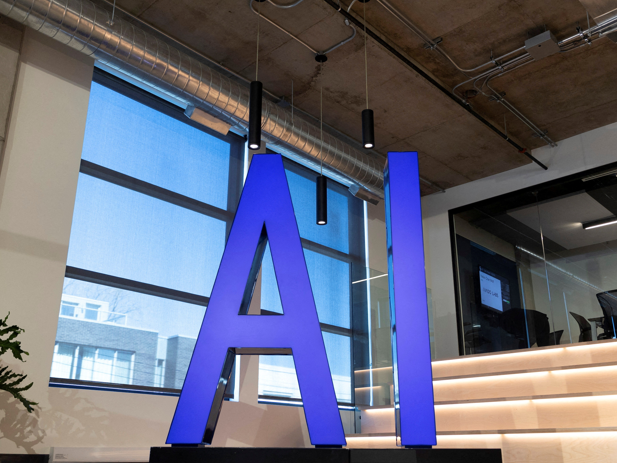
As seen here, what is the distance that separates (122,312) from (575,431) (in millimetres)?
4016

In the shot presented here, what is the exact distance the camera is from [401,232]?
348 cm

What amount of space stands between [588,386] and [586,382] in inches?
1.4

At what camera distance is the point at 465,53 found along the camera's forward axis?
6.08m

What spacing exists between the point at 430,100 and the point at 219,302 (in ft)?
14.2

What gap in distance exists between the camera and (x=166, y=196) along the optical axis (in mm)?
5882

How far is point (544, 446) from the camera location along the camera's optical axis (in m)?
4.08

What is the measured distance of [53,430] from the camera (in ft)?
14.4

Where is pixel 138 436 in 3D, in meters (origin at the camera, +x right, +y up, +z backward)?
(-1.53, -1.84, -4.92)

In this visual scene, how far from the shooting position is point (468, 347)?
800 cm

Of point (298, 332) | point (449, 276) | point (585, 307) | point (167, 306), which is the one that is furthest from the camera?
point (449, 276)

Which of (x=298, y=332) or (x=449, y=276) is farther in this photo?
(x=449, y=276)

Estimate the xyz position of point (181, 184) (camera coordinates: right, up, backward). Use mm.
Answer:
(-1393, 512, -6069)

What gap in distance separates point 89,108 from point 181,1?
1.38m

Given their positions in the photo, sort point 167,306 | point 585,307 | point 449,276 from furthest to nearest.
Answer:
point 449,276 > point 585,307 > point 167,306

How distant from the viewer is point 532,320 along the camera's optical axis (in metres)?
7.46

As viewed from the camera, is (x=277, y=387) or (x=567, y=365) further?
(x=277, y=387)

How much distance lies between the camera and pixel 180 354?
18.4 feet

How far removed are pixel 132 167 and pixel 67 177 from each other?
771 mm

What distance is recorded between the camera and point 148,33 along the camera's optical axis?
16.9 feet

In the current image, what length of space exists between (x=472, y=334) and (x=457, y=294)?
0.68 meters

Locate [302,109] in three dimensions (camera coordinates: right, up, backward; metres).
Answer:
(-0.08, 1.52, -6.95)

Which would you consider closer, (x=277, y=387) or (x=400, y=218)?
(x=400, y=218)
